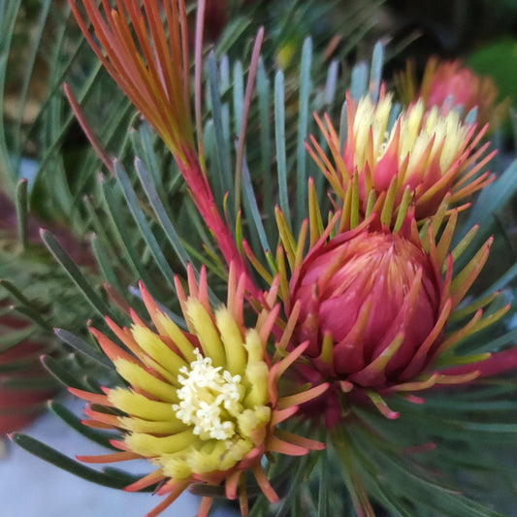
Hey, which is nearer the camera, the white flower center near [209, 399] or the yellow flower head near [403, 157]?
white flower center
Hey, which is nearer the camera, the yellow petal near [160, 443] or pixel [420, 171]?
yellow petal near [160, 443]
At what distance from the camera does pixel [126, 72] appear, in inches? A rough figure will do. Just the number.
4
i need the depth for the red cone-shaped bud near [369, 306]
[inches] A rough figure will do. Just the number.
4
